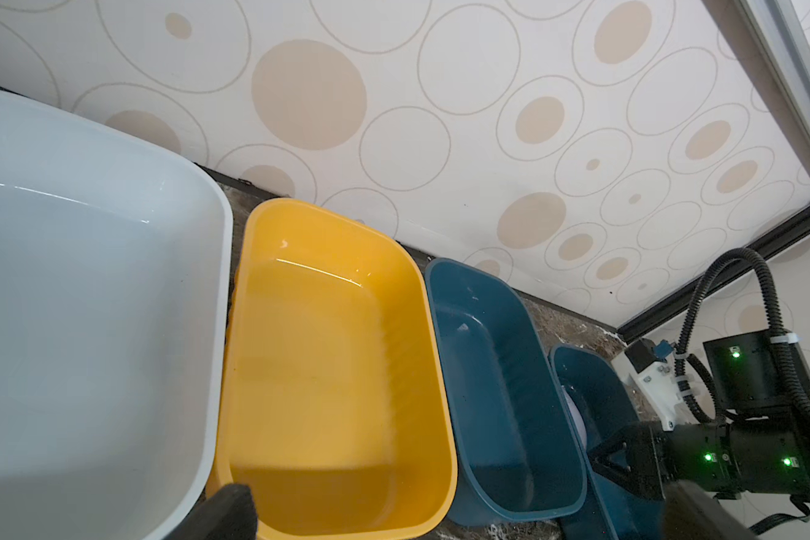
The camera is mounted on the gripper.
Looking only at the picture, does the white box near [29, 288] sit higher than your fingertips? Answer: yes
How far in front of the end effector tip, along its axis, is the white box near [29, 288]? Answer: approximately 15.8 centimetres
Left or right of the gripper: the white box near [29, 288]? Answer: left
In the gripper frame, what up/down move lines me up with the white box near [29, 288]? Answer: down by 3.3 centimetres
